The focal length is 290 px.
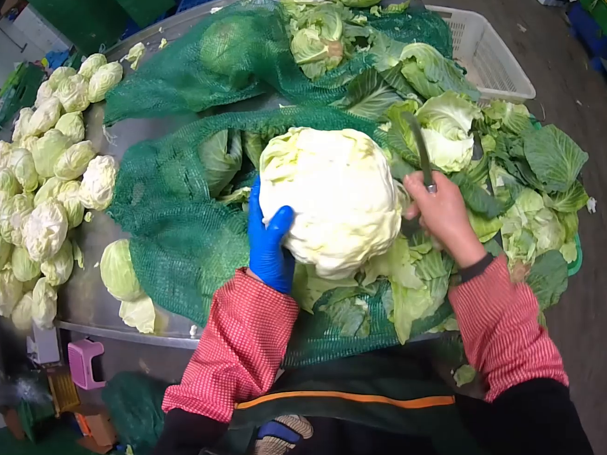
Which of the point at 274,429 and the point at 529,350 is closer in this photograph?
the point at 274,429

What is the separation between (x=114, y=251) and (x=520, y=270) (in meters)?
0.948

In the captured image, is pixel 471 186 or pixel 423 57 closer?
pixel 471 186

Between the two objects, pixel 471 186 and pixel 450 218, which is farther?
pixel 471 186

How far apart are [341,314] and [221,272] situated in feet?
0.718

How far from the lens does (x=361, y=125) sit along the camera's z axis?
52.2cm

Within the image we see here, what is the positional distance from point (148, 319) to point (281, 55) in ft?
2.196

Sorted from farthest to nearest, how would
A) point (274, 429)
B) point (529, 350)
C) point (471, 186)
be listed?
1. point (471, 186)
2. point (529, 350)
3. point (274, 429)

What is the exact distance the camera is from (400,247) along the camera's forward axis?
476 mm

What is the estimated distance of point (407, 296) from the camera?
0.440 meters

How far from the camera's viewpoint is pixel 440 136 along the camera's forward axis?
487 mm

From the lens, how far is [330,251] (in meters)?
0.285

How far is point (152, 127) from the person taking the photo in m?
0.717

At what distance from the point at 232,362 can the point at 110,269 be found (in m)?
0.433

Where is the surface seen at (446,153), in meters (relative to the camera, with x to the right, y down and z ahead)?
(0.263, -0.140, 0.469)

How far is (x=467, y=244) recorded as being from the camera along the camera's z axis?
31.3cm

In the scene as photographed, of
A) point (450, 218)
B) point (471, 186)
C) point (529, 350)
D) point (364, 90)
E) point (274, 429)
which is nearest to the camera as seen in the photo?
point (274, 429)

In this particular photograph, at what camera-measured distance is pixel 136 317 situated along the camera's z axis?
57.7cm

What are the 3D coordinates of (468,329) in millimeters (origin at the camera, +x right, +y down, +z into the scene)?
(206, 129, 298)

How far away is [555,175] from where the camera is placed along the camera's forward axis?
46.4cm

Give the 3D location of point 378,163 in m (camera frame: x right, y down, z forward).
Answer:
(0.080, -0.069, 0.295)

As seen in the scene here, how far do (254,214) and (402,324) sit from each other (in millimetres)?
281

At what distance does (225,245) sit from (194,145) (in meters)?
0.198
